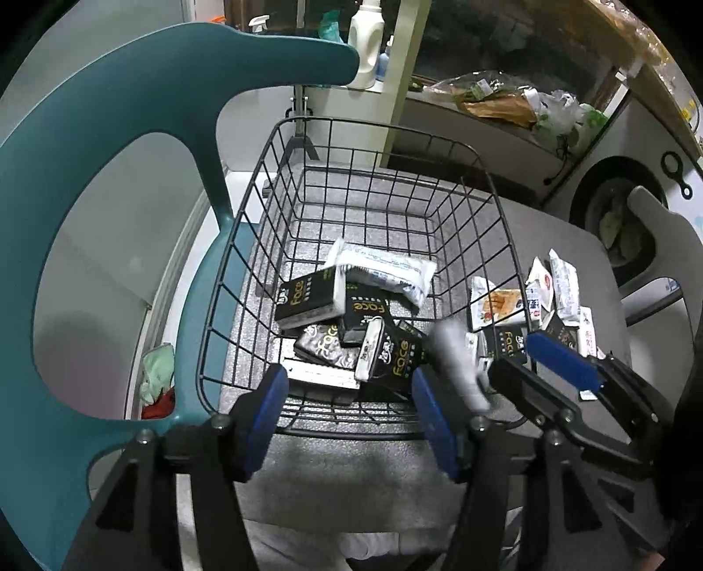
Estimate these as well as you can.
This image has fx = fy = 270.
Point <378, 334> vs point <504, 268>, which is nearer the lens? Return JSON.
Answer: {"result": "point <378, 334>"}
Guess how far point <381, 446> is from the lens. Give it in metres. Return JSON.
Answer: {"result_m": 0.232}
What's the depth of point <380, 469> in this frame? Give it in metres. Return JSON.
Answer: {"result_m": 0.223}
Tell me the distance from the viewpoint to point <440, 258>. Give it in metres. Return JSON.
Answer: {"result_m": 0.343}
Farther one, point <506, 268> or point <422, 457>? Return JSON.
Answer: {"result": "point <506, 268>"}
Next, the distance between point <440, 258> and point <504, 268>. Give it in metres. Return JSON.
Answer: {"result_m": 0.108}
